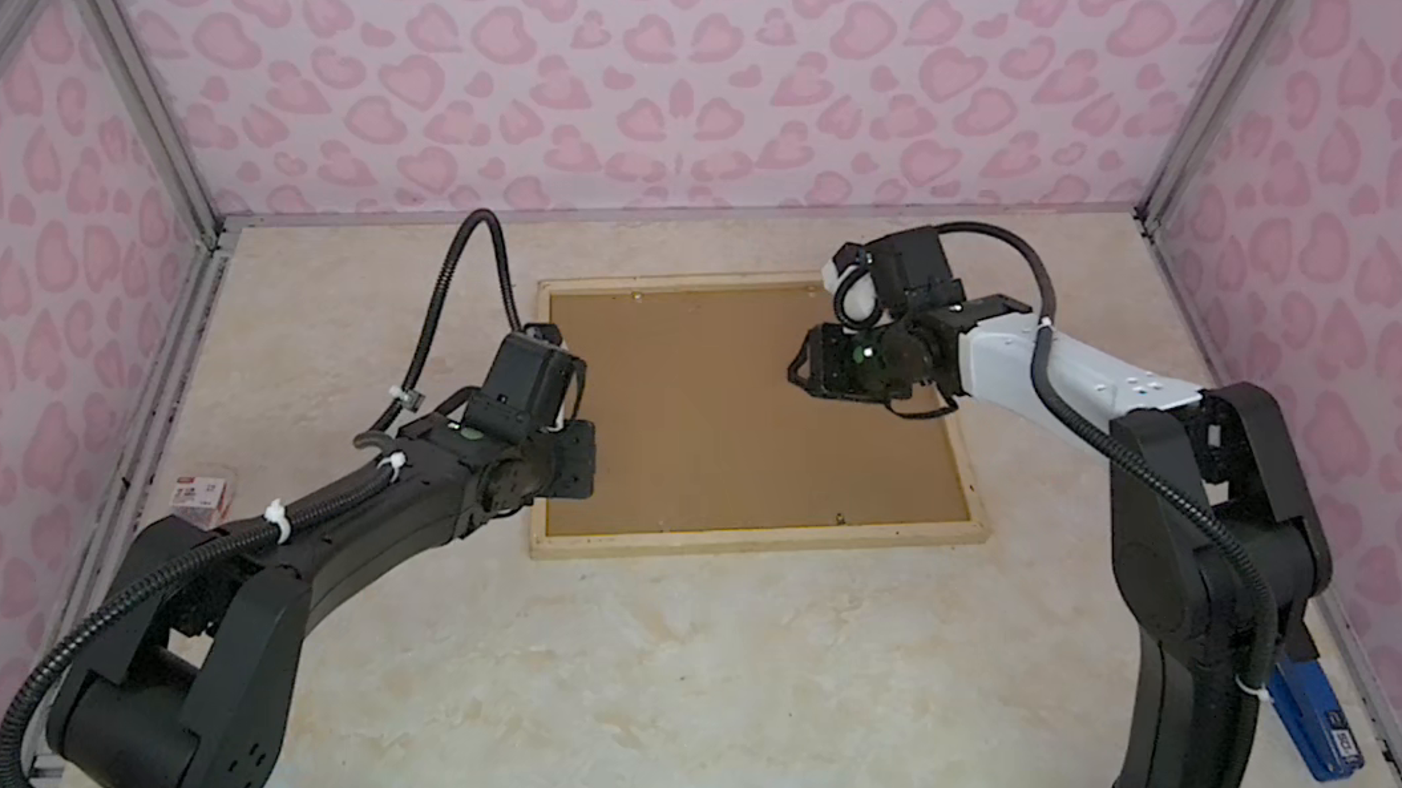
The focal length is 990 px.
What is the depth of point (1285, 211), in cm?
103.9
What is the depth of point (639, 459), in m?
0.999
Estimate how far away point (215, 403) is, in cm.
106.3
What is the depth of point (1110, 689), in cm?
87.0
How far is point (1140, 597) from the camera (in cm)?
56.4
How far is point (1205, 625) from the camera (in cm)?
53.0
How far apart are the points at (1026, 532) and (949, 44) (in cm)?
51.9
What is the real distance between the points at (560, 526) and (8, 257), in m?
0.562
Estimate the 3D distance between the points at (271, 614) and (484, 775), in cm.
45.4
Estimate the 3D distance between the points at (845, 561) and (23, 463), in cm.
77.1
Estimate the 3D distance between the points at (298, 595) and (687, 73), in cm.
78.4
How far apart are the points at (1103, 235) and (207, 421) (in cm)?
105.3
